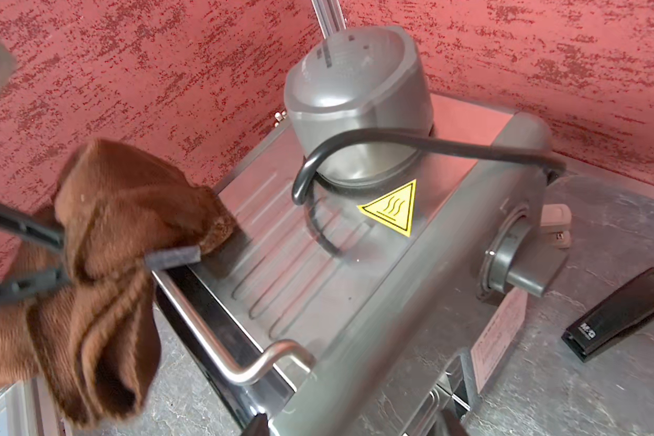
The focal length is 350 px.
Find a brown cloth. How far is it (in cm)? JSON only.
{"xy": [105, 318], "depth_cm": 16.3}
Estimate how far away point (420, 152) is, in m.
0.189
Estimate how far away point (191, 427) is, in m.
0.444
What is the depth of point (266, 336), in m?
0.156
